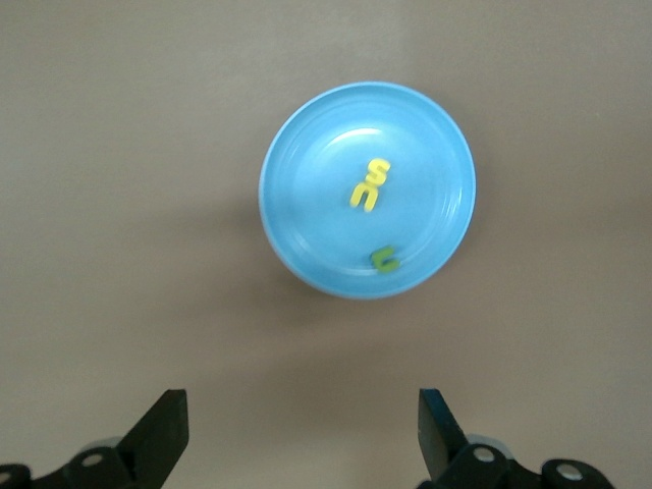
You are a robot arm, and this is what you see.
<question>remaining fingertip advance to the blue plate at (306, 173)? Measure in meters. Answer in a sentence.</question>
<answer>In the gripper's forward direction, the gap from the tips to the blue plate at (306, 173) measures 0.212 meters.</answer>
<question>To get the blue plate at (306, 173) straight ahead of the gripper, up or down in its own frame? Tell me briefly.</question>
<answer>It's up in the gripper's frame.</answer>
